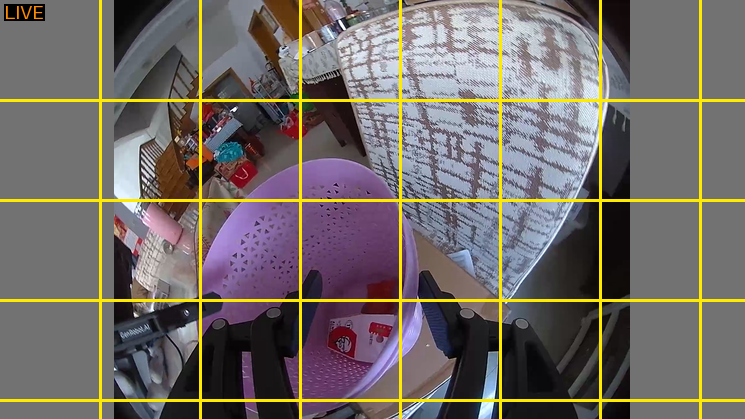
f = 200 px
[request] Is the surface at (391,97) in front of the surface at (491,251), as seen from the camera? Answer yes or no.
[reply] yes
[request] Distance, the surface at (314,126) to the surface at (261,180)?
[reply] About 1.00 m.
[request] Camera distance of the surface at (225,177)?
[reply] It's about 2.12 m away.
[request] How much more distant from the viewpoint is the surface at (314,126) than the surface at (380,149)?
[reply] Roughly 1.98 m farther from the camera.
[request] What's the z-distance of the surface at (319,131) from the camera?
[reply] 2.17 m.
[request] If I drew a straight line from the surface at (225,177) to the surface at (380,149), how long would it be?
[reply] Around 2.65 m, point to point.
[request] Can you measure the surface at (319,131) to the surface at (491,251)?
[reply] Approximately 2.33 m.
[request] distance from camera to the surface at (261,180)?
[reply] That's 2.13 m.
